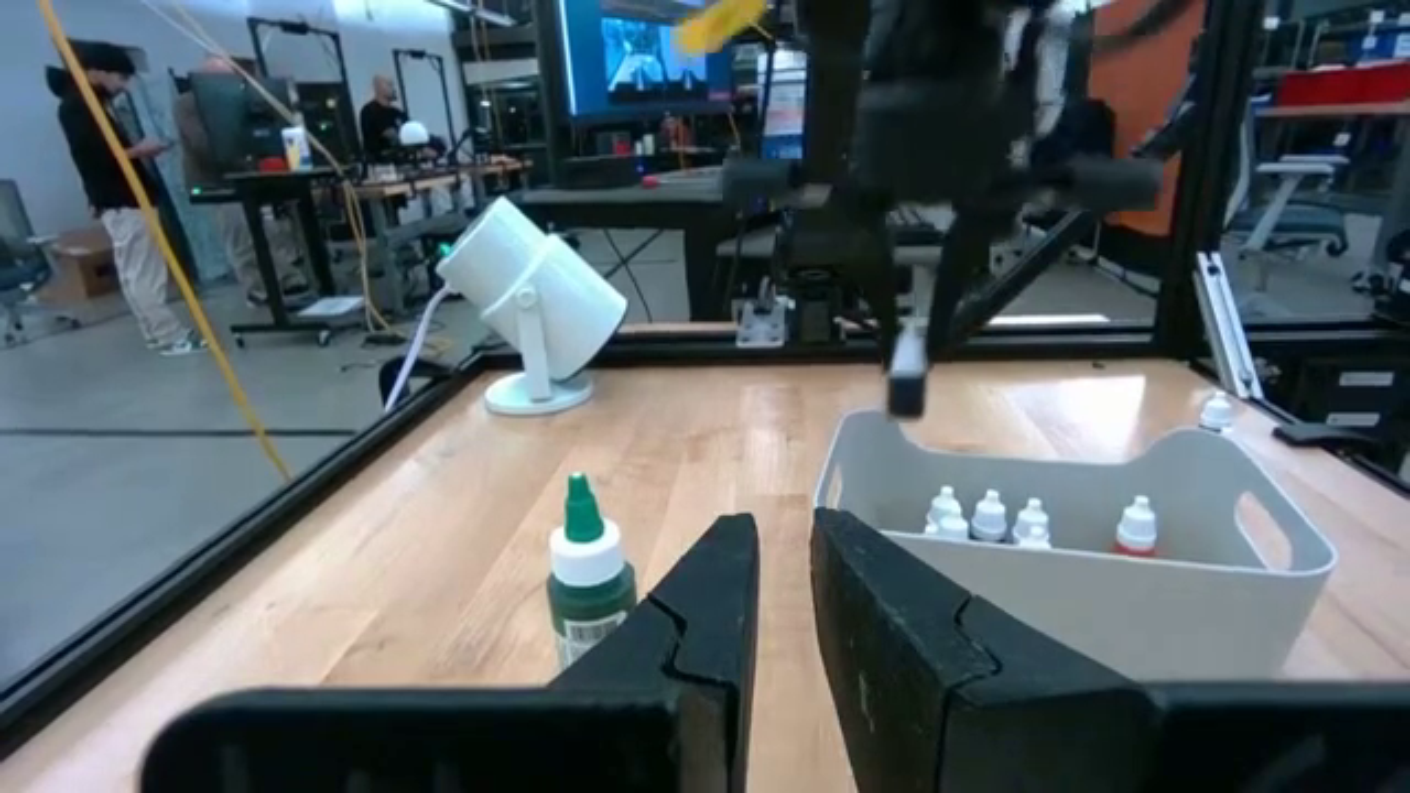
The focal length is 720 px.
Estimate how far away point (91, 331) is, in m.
3.832
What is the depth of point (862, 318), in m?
0.753
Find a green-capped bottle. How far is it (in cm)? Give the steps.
Location: (595, 576)
Edges: (551, 574), (625, 563)
Span in pixels = sqrt((625 - 551)^2 + (574 - 563)^2) = 75 px
Real span: about 2.8 cm
Distance from the camera = focal length * real span / span in pixels = 720 * 2.8 / 75 = 26.9 cm
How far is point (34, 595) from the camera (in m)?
1.704
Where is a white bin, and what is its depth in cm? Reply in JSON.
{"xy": [1186, 615], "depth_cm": 27.0}
